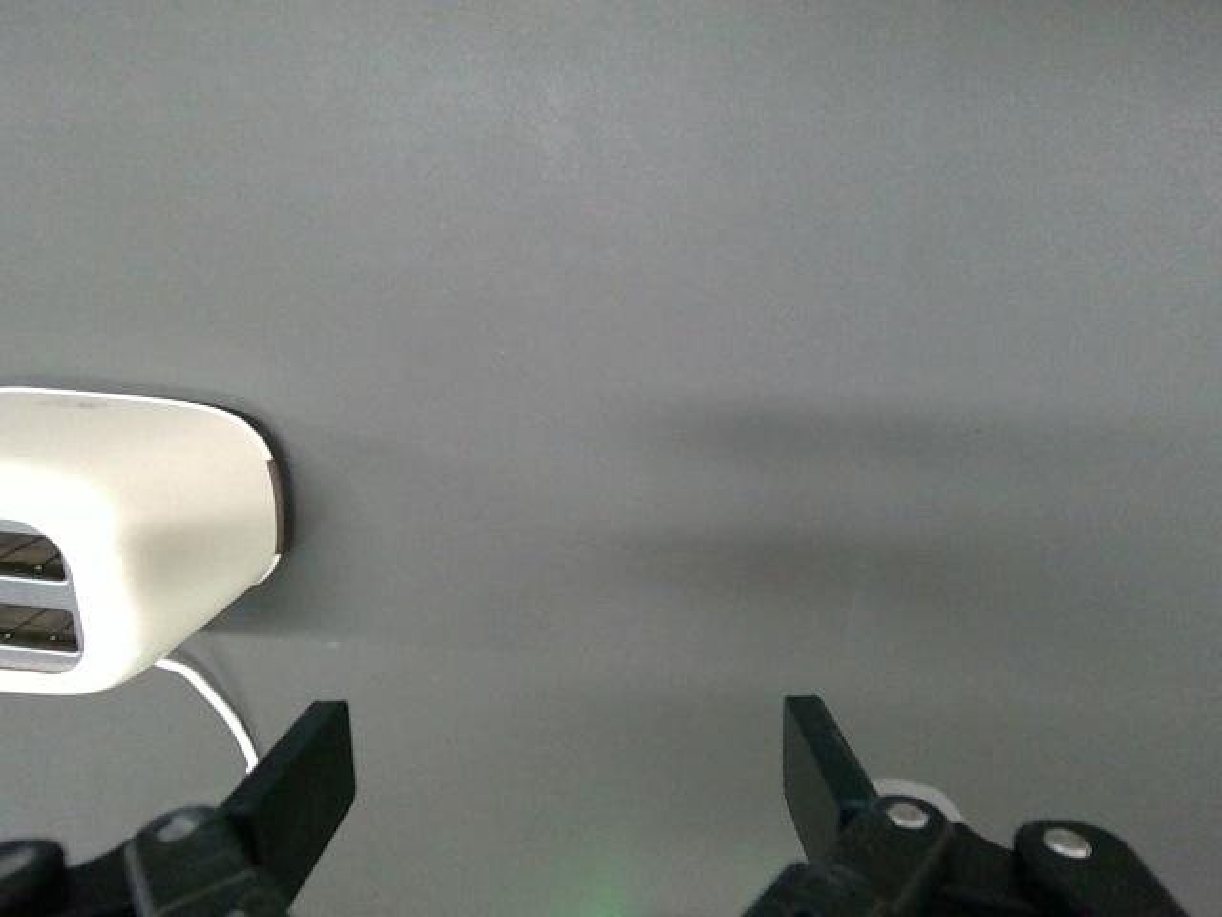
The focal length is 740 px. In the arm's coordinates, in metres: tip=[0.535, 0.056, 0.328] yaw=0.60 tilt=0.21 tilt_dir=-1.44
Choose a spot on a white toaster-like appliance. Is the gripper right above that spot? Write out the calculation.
White toaster-like appliance: pixel (115, 554)
Where the gripper would land: (649, 423)
Offset right in the picture ≈ -0.261 m
Offset up in the picture ≈ -0.034 m
Picture right, in the arm's axes = (cos(yaw), sin(yaw)) = (cos(0.60), sin(0.60)) = (0.825, 0.565)
Picture up, in the arm's axes = (-sin(yaw), cos(yaw)) = (-0.565, 0.825)
Move = offset right * picture right + offset up * picture up = -0.261 * (0.825, 0.565) + (-0.034) * (-0.565, 0.825) = (-0.196, -0.176) m
New position = tip + move = (0.535, 0.056) + (-0.196, -0.176) = (0.339, -0.120) m
Distance to move = sqrt((-0.196)^2 + (-0.176)^2) = 0.263 m
Lined up (within 0.02 m)? 0.263 >= 0.02, so no
